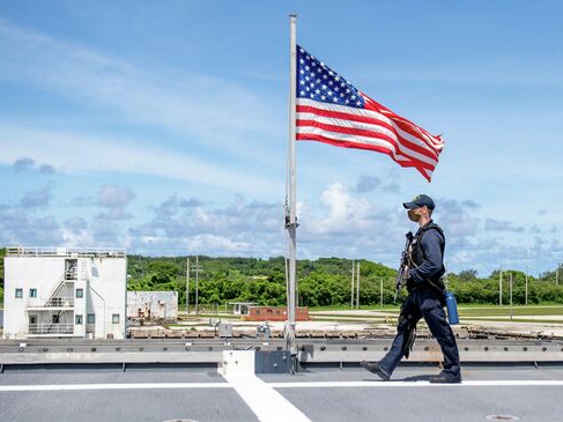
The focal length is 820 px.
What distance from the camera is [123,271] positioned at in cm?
6410

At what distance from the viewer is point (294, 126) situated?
12321 millimetres

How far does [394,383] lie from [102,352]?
4061 mm

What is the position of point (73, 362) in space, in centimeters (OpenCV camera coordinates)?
(-282, 205, 1111)

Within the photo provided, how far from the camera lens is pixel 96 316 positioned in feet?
206

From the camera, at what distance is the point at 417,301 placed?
34.7 feet

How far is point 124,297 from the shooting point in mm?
63537

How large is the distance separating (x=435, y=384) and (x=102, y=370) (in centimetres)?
448

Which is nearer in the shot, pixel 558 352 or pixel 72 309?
pixel 558 352

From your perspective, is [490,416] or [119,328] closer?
[490,416]

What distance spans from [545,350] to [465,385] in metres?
2.82

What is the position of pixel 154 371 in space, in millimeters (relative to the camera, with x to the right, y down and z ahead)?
(-1744, 2203, 11231)

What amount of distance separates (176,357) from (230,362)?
2.77ft

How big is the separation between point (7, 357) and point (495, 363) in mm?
7023

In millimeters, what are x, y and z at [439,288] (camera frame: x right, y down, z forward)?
(2021, 988, 10457)

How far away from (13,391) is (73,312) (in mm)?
54960

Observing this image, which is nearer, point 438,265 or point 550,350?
point 438,265

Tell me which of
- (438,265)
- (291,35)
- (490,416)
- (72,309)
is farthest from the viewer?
(72,309)

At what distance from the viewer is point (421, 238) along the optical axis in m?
10.5

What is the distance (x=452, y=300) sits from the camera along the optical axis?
10552mm

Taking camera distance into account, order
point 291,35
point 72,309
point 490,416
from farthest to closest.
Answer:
point 72,309
point 291,35
point 490,416

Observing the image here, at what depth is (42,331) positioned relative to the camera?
6187cm

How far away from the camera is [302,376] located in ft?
36.7
